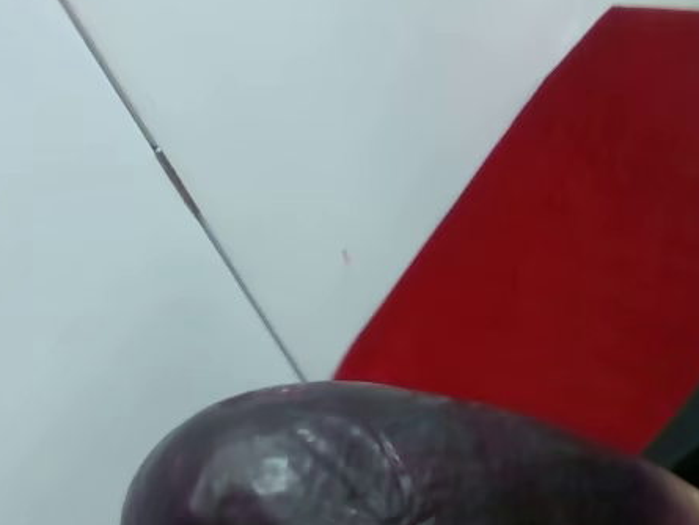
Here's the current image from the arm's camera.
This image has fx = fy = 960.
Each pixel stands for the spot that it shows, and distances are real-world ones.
the point at x=555, y=411 distance from the point at x=187, y=517:
0.392 metres
the point at x=93, y=85 or the point at x=445, y=217 in front:
The point at x=93, y=85
camera distance difference the point at x=456, y=102 vs the point at x=187, y=517:
0.490 metres
